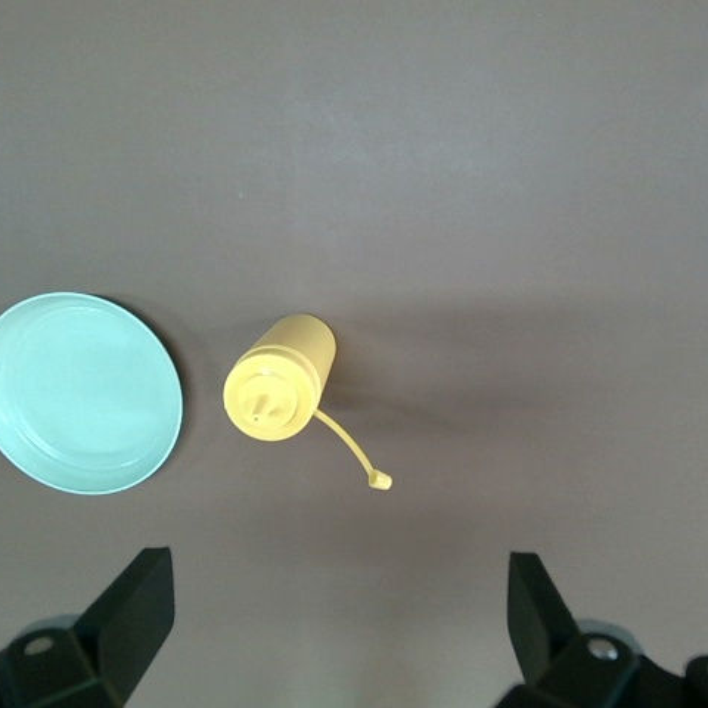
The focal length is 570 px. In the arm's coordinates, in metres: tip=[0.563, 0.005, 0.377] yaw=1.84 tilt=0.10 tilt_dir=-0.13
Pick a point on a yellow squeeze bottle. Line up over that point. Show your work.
Yellow squeeze bottle: at (278, 385)
Spot straight below the gripper: (383, 336)
Gap right in the picture ~ -0.065 m
Gap up in the picture ~ -0.003 m
Picture right, in the arm's axes = (cos(yaw), sin(yaw)) = (cos(1.84), sin(1.84)) = (-0.266, 0.964)
Picture up, in the arm's axes = (-sin(yaw), cos(yaw)) = (-0.964, -0.266)
Move = gap right * picture right + gap up * picture up = -0.065 * (-0.266, 0.964) + (-0.003) * (-0.964, -0.266) = (0.020, -0.062) m
Goal = tip + move = (0.563, 0.005) + (0.020, -0.062) = (0.583, -0.057) m
Distance to move = sqrt(0.020**2 + (-0.062)**2) = 0.065 m
Lined up to begin with (within 0.02 m)? 0.065 >= 0.02, so no
